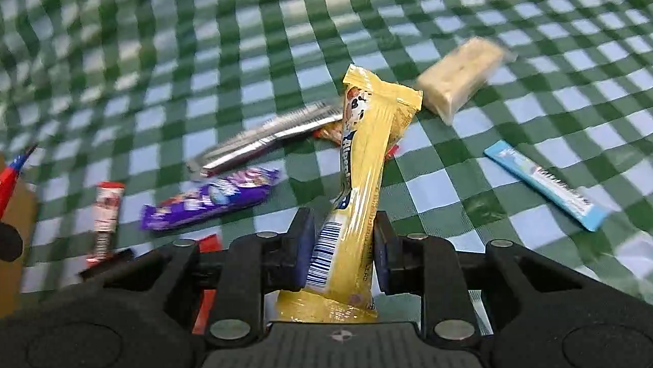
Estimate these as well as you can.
Viewing this image upside down (turned, not mirrored), which side of the long yellow snack bar at (x=367, y=144) is the blue stick at (x=545, y=186) on, right or left?
A) left B) right
Answer:
A) left
Which border of the image, right or left, is farther from the blue stick at (x=545, y=186)?
A) right B) left
Answer:
B) left
To stack the silver wrapper on top of the pale block at (x=458, y=75), which way across the picture must the silver wrapper be moved, right or left?
A) left B) right
Answer:
B) right
Looking through the camera, which side of the pale block at (x=458, y=75) does the purple bar at (x=209, y=198) not sit on, right or left?
A) left B) right
Answer:
B) right
In a 1x2 grid whose cells are indexed by decreasing x, which cell contains the purple bar at (x=209, y=198), column 1 or column 0?
A) column 0 B) column 1
Answer:
B) column 1
If a detector's box for the red-white stick at (x=105, y=216) landed squarely on the silver wrapper, is the box displaced to the left or right of where it belongs?
A) left B) right
Answer:
B) right
